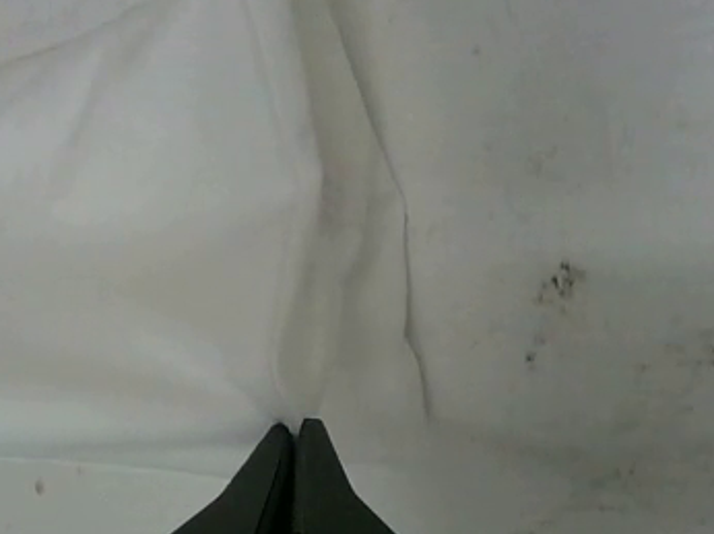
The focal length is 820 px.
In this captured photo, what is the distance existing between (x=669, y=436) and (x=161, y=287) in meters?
0.137

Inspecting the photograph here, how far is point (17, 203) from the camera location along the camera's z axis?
0.256 meters

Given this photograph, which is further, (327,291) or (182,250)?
(182,250)

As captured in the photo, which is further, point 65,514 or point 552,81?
point 65,514

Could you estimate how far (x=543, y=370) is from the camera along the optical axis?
17.4cm

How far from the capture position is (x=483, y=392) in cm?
18.1

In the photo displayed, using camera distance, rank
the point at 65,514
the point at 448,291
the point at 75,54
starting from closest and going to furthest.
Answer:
the point at 448,291 → the point at 75,54 → the point at 65,514

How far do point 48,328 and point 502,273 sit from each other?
15.2cm

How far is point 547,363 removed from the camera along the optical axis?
0.567ft

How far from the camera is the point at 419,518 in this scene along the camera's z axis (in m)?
0.193

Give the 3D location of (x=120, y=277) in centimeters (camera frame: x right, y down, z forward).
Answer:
(-6.9, 0.3, 23.5)

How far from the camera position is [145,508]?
24.5 centimetres

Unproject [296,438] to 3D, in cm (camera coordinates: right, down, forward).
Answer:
(-1.0, 2.9, 13.8)

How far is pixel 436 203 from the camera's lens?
18.3 cm

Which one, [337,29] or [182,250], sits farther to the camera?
[182,250]

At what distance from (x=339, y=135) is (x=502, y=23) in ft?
0.145

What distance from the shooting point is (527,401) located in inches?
6.93

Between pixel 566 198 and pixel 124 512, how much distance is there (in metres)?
0.169

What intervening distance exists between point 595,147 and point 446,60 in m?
0.038

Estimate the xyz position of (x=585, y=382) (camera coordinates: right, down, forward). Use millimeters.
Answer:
(47, 24, 169)

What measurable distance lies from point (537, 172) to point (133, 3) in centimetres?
12.5

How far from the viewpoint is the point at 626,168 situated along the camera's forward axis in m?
0.162

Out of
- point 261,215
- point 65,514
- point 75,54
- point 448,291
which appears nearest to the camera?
point 448,291
